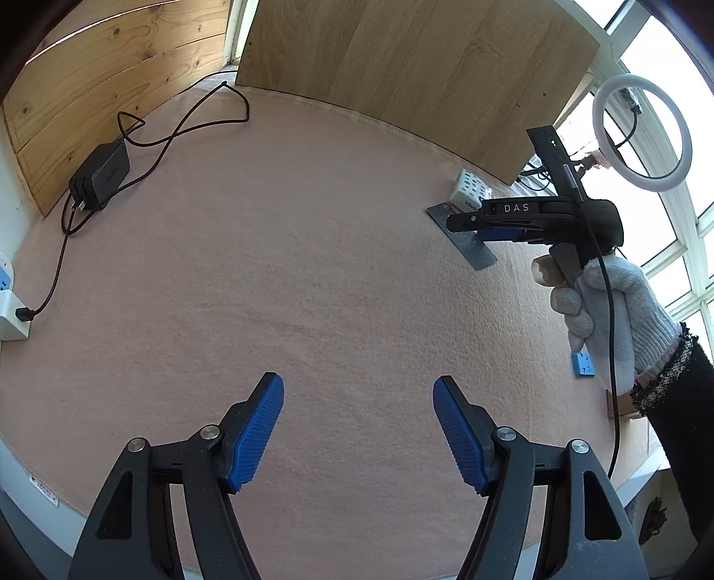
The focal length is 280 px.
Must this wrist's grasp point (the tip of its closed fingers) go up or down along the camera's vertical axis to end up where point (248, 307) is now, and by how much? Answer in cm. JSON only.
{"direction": "up", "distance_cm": 3.1}

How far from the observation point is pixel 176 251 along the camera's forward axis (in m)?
0.20

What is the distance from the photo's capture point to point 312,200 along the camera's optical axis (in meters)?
0.27

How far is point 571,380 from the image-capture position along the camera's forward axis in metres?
0.29

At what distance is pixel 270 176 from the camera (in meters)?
0.27

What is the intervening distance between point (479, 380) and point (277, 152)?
1.112 ft

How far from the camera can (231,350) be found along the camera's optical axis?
0.587 feet

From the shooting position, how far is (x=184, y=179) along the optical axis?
9.01 inches

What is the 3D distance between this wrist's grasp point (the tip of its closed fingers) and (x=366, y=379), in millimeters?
77

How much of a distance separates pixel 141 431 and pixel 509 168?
0.67m

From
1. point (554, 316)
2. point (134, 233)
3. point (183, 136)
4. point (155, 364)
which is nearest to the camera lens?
point (155, 364)

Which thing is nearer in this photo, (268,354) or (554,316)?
(268,354)

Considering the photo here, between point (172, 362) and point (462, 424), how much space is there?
0.604 feet

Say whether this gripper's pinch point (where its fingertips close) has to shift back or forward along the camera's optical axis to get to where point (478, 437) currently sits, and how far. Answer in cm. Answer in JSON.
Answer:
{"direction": "back", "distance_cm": 6.2}

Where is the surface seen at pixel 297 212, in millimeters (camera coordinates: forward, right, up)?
(255, -59, 88)

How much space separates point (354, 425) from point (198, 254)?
0.608 feet

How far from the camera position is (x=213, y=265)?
0.662 ft

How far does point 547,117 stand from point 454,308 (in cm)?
44.9

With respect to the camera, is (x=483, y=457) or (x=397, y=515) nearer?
(x=483, y=457)

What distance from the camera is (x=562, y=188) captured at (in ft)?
0.60

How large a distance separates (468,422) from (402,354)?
0.485 ft

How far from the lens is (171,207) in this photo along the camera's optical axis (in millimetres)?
210

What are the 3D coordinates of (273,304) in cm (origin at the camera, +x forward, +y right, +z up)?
(20.5, -6.5, -0.2)

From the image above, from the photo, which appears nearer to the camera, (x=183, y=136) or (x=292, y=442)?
(x=292, y=442)

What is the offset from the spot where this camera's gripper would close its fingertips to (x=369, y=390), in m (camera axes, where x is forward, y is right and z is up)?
(0.070, 0.009, -0.032)

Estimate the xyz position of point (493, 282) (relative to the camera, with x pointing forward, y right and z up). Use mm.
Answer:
(307, 166, 24)

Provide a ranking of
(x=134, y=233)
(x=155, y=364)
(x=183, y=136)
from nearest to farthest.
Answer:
(x=155, y=364)
(x=134, y=233)
(x=183, y=136)
